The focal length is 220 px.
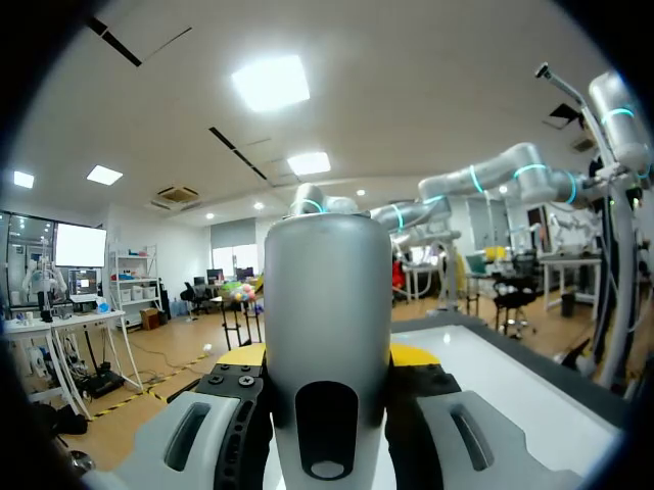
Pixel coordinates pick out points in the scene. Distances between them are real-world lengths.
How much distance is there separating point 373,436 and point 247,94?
2.161 m

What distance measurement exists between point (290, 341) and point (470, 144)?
376.3 centimetres

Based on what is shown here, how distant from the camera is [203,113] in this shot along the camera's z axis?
1.592 metres

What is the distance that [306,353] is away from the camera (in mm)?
71

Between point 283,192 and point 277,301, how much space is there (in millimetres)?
4394

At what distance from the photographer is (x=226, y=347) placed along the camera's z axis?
8.106 feet

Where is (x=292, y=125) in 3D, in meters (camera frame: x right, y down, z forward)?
(-0.459, -1.485, 2.180)

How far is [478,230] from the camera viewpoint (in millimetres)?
4646

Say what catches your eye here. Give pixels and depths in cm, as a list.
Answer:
- probe (327, 307): 7.2 cm

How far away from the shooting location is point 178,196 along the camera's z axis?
3.411m

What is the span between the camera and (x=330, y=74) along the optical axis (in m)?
1.435

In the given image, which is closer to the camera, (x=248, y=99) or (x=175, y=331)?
(x=248, y=99)

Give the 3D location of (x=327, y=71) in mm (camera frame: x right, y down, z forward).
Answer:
(-41, -1583, 1407)

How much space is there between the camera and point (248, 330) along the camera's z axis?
2.631m

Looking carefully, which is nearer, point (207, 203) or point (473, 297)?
point (473, 297)

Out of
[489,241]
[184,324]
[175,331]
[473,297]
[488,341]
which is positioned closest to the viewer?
[488,341]

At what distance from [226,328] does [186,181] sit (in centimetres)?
258.0

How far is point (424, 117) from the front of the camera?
2.100 metres
